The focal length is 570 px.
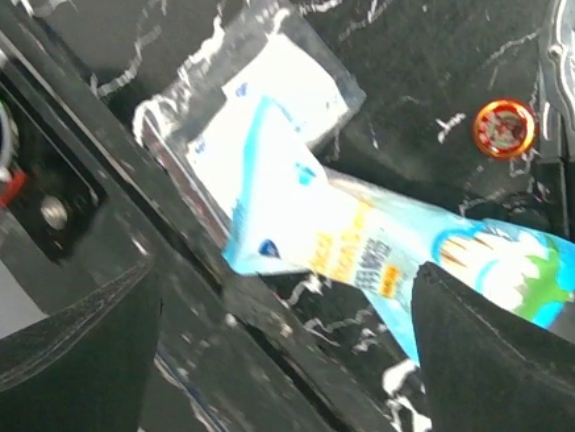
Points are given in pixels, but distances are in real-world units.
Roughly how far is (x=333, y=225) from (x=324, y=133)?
5.2 cm

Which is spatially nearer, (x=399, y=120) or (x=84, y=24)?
(x=399, y=120)

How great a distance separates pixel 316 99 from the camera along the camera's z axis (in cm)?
27.1

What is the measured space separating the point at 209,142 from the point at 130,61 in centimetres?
7.7

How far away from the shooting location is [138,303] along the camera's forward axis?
0.129m

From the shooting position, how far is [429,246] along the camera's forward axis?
23.9 cm

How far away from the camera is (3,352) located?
0.088 metres

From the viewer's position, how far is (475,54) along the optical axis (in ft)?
0.814

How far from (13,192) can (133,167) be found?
0.106 m

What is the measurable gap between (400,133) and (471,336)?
183 millimetres

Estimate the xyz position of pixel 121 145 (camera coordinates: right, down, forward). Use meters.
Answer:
(-0.104, -0.044, 0.356)

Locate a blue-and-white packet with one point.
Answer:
[365,232]

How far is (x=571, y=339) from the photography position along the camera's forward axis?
252mm

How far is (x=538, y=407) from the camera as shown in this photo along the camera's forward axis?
73mm

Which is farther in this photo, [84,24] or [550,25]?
[84,24]

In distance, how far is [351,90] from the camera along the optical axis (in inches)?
10.58

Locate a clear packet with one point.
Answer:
(273,87)

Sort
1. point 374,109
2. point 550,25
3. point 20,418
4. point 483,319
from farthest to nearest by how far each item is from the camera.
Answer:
point 374,109
point 550,25
point 483,319
point 20,418

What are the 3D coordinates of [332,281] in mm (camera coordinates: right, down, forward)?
(24, 34, 302)
